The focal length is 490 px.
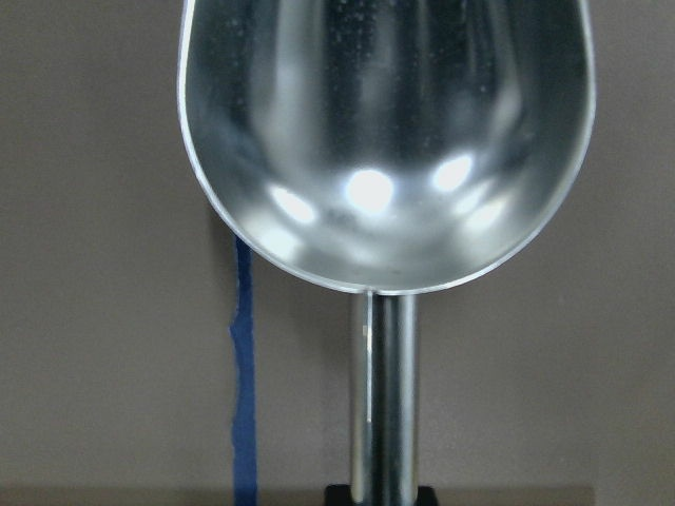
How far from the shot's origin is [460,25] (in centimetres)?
13.7

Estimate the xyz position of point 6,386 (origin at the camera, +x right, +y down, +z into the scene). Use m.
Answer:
(-0.129, 0.053, 0.189)

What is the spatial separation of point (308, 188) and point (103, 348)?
0.358 ft

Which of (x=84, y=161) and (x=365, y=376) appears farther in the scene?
(x=84, y=161)

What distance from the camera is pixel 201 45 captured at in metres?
0.12

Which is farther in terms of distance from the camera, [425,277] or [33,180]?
[33,180]

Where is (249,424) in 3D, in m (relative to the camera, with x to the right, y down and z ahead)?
(-0.036, 0.069, 0.194)

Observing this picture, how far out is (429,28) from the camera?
0.14 meters

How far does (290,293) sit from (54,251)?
8.7 cm

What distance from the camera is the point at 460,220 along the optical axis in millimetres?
136

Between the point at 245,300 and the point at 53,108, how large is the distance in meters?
0.09

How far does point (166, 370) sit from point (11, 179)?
0.09 meters

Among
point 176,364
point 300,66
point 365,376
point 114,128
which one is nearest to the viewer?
point 365,376

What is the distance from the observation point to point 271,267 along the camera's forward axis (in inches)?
7.03

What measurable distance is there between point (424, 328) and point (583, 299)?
0.198ft

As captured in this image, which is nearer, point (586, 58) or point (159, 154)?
point (586, 58)

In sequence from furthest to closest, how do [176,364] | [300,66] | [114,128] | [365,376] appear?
[176,364] > [114,128] > [300,66] > [365,376]

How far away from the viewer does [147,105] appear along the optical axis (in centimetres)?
16.4

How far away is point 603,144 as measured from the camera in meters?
0.17

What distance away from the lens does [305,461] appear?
199 mm

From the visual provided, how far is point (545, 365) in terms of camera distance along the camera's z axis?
0.19 meters

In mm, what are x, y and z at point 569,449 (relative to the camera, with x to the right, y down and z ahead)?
(94, 81, 199)

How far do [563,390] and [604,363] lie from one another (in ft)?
0.06
